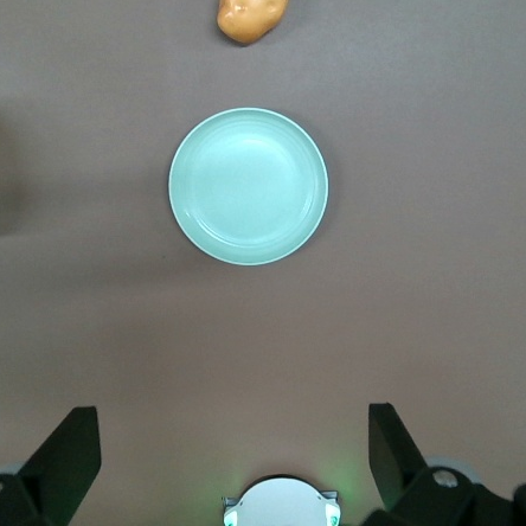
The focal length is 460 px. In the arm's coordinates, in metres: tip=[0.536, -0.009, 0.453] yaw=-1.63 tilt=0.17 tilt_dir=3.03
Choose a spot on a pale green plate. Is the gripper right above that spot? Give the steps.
Pale green plate: at (248, 186)
Where the gripper would land: (262, 183)
Gap right in the picture ≈ -0.019 m
Gap up in the picture ≈ -0.004 m
Picture right, in the arm's axes = (cos(yaw), sin(yaw)) = (cos(-1.63), sin(-1.63)) = (-0.059, -0.998)
Picture up, in the arm's axes = (-sin(yaw), cos(yaw)) = (0.998, -0.059)
Move = gap right * picture right + gap up * picture up = -0.019 * (-0.059, -0.998) + (-0.004) * (0.998, -0.059) = (-0.003, 0.019) m
Target = tip + move = (0.536, -0.009) + (-0.003, 0.019) = (0.533, 0.010) m
Length of the move = sqrt((-0.003)^2 + 0.019^2) = 0.019 m
Lined up (within 0.02 m)? 0.019 < 0.02, so yes
